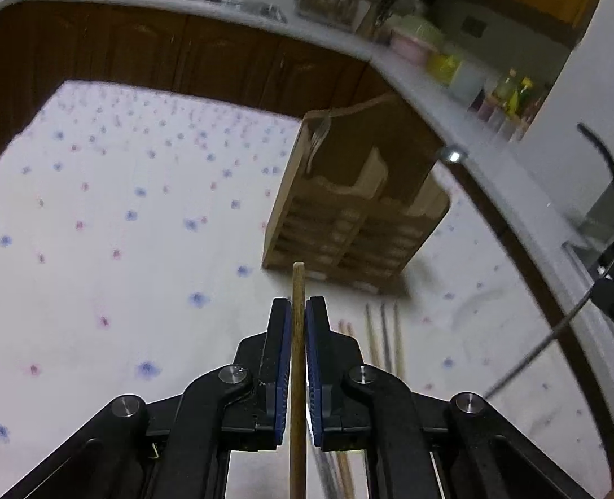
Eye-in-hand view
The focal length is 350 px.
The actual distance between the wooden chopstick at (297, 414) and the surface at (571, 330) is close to 561 mm.
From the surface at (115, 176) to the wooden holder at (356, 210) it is 277 mm.
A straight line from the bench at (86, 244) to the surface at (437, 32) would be 1790 mm long.
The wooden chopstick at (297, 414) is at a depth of 111 mm.
